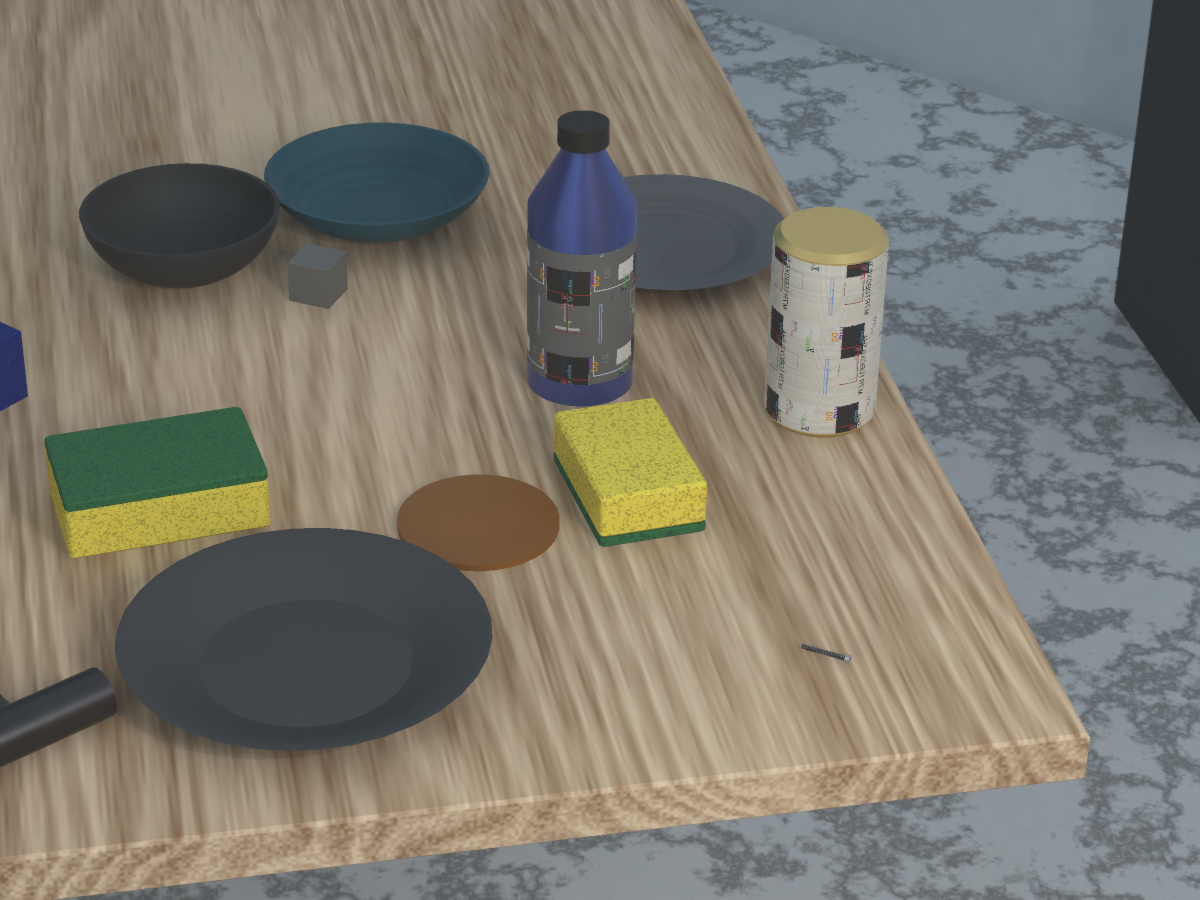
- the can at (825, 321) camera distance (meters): 1.62
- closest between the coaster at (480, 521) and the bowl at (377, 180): coaster
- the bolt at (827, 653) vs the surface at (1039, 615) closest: bolt at (827, 653)
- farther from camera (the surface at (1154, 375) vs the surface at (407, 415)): surface at (1154, 375)
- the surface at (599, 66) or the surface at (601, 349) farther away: surface at (599, 66)
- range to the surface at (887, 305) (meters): 3.71
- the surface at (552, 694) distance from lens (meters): 1.46
